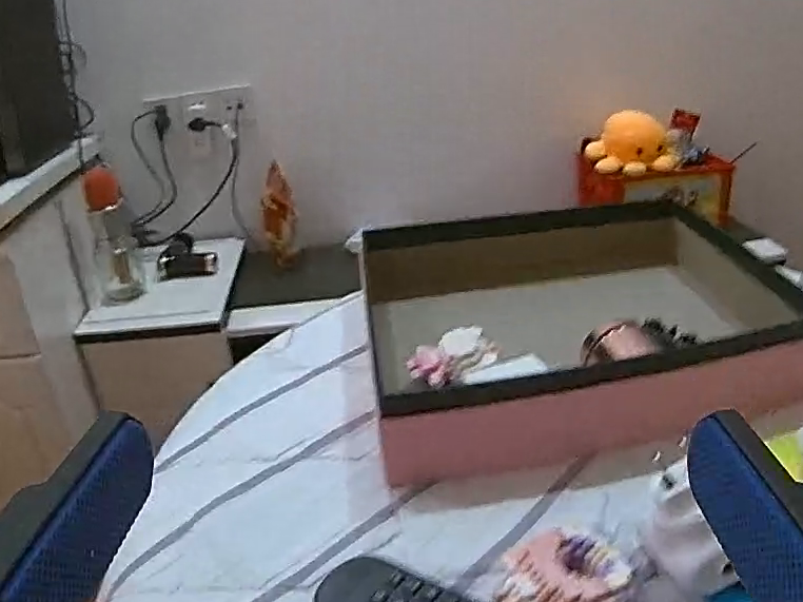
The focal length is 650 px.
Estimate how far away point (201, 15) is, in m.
1.303
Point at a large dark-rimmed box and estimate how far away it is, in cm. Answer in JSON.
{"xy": [537, 279], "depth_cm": 54.1}
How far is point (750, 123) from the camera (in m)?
1.559
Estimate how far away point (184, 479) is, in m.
0.336
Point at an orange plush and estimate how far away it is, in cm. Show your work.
Position in the image: (631, 141)
Edge pixels: (623, 110), (634, 176)
Apparent size = sqrt((634 - 623)^2 + (176 - 110)^2) = 67 px
Actual size: about 14.4 cm
Depth = focal length * actual size / apparent size = 650 * 14.4 / 67 = 139.7 cm
